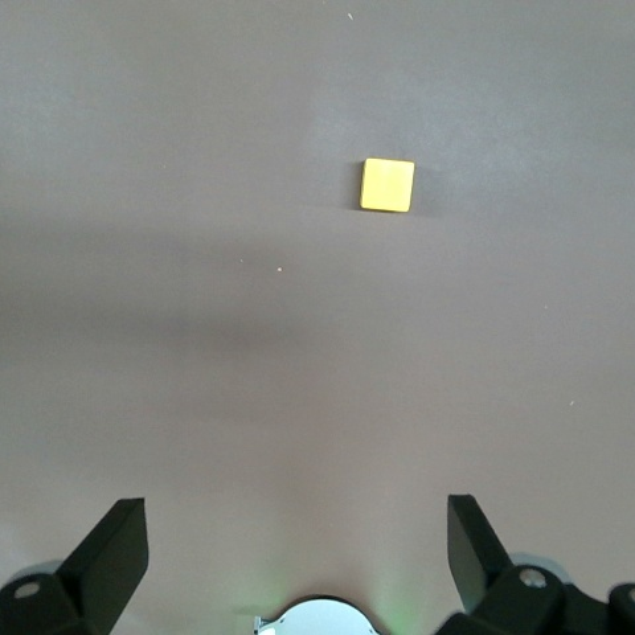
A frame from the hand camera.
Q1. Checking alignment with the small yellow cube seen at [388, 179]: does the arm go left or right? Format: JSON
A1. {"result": "right"}

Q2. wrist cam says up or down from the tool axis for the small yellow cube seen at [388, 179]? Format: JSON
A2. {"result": "up"}

